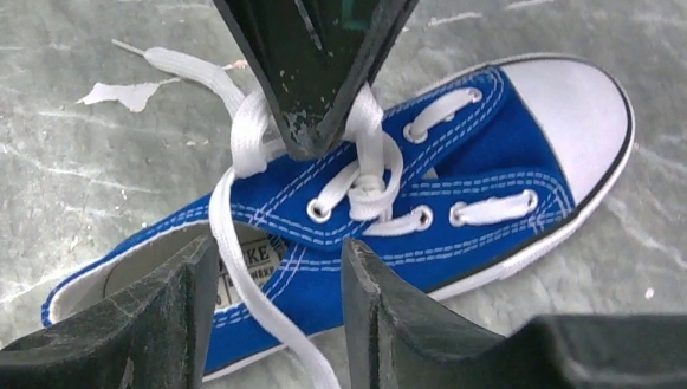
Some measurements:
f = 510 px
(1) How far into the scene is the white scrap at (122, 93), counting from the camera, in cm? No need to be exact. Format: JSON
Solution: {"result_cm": 25}
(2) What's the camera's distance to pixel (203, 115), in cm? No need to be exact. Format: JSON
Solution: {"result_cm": 25}
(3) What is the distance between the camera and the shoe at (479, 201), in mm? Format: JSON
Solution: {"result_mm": 208}
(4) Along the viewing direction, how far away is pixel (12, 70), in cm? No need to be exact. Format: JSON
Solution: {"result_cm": 24}
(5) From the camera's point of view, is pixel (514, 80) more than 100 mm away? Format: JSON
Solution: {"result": true}
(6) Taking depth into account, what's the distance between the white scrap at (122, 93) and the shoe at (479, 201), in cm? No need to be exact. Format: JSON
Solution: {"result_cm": 18}
